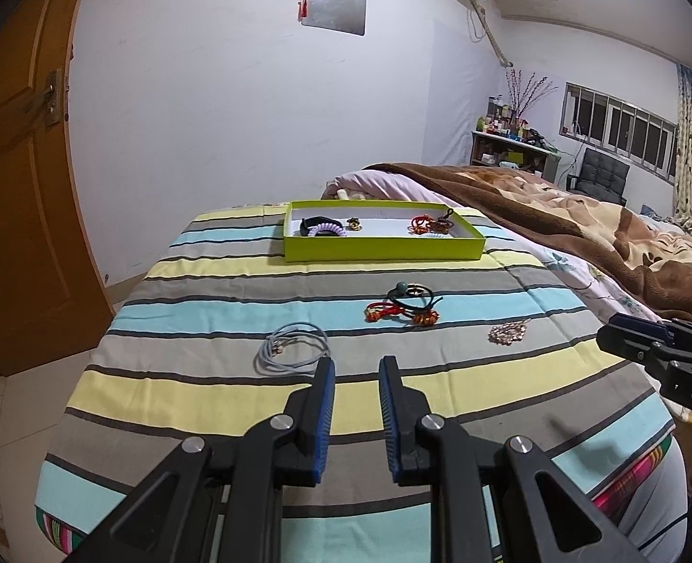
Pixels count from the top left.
Please compare the surface at column 513, row 95 and the surface at column 325, row 151 and say which is nearer to the camera. Reply in plain English. -> When the surface at column 513, row 95 and the surface at column 325, row 151 are compared by distance to the camera, the closer is the surface at column 325, row 151.
What distance separates the surface at column 404, row 399 from the camera in mm? No need to be exact. Reply in plain English. -> The surface at column 404, row 399 is at a depth of 89 mm.
depth from camera for the shallow lime-green rectangular cardboard tray at column 384, row 248
I need it in mm. No need to be exact. Reply in plain English. -> The camera sees the shallow lime-green rectangular cardboard tray at column 384, row 248 at a depth of 367 mm.
In this image, is the surface at column 464, row 155 over 5000 mm away from the camera? -> No.
